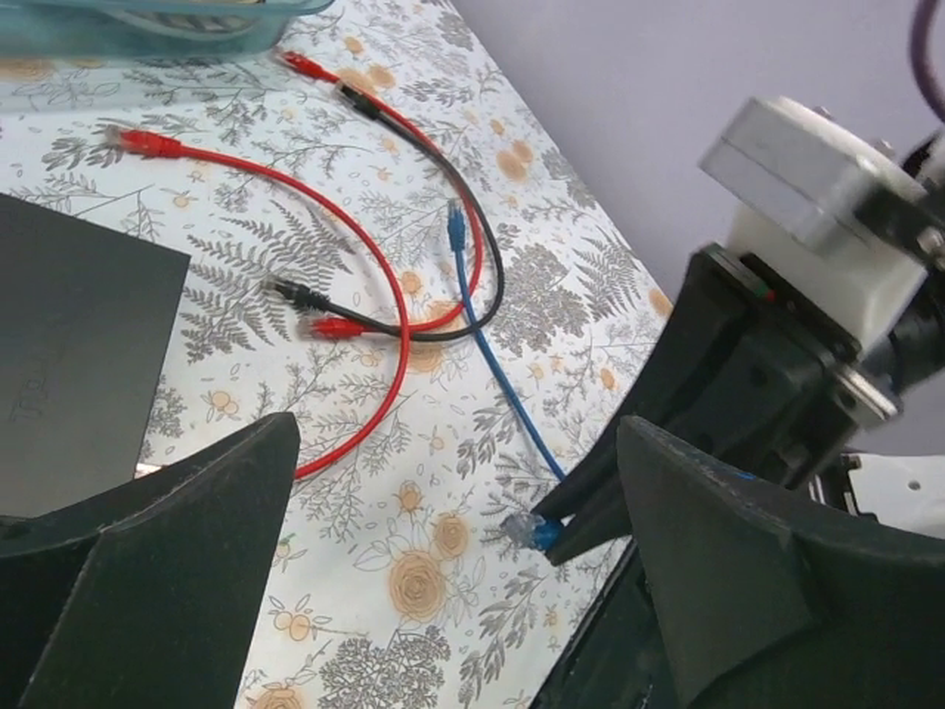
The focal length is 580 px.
Give me the depth of the red plug near column 136, row 141.
A. 553 millimeters B. 366 millimeters
Answer: B. 366 millimeters
Which direction, left or right, aligns the end effector with the red plug near column 136, row 141?
A. right B. left
Answer: B. left
